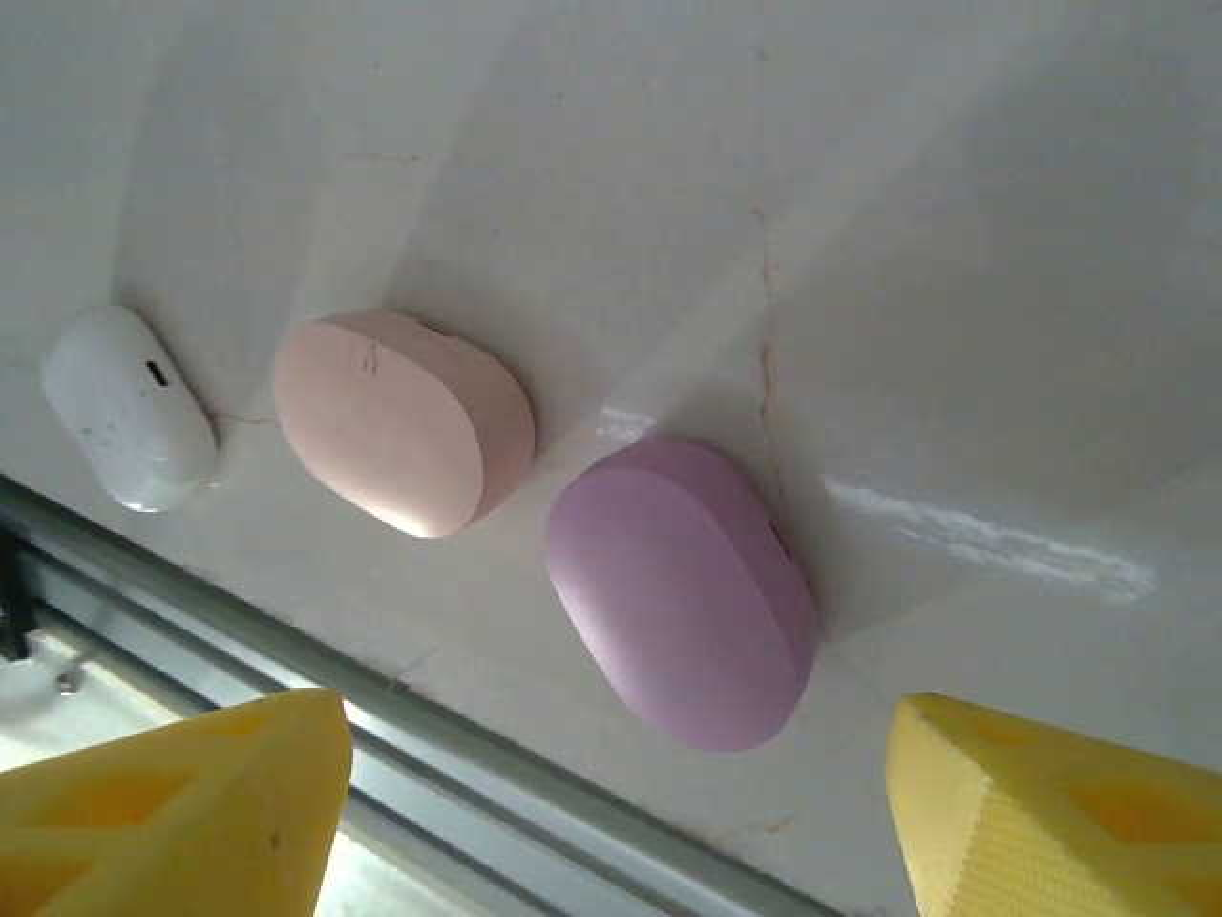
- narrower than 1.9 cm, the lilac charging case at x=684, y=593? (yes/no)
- No
